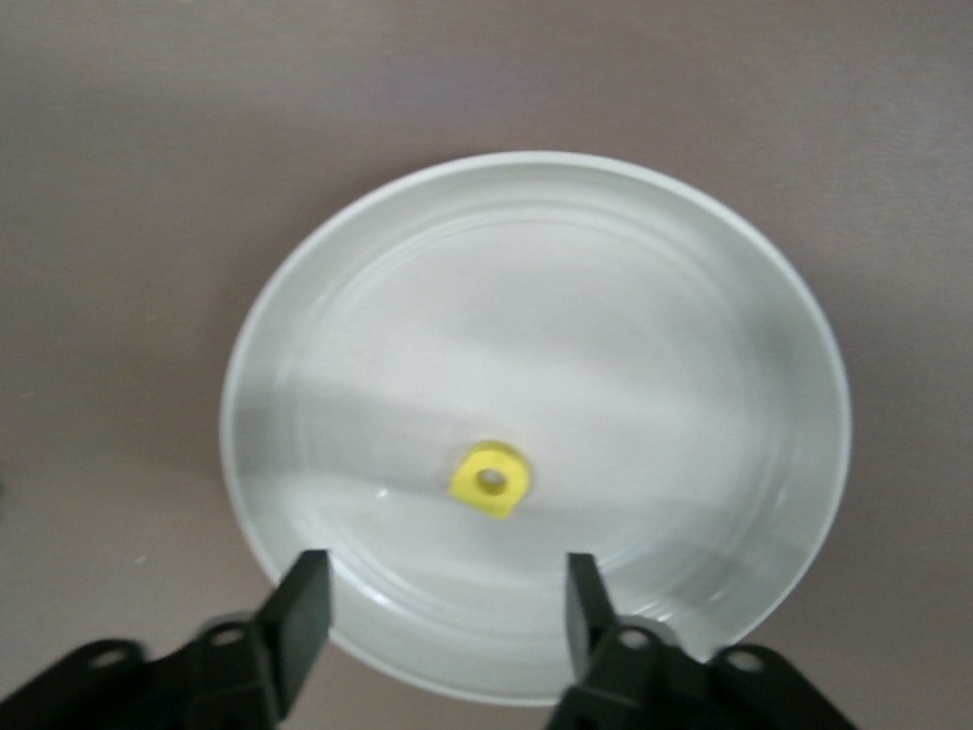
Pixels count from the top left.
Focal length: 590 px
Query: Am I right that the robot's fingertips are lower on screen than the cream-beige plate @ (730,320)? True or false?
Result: true
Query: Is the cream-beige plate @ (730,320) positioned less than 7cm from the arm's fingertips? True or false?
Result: false
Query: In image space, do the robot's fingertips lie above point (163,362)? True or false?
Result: false
